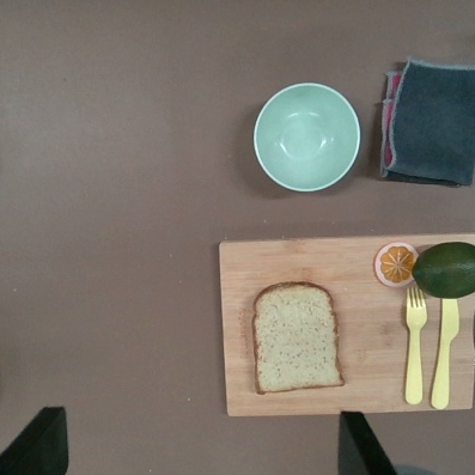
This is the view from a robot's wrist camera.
For alignment with the avocado, is a left correction of the hand required?
[1] Yes
[2] No
-> [2]
After going 100 millimeters forward, am I still short of the avocado?
[1] No
[2] Yes
-> [2]
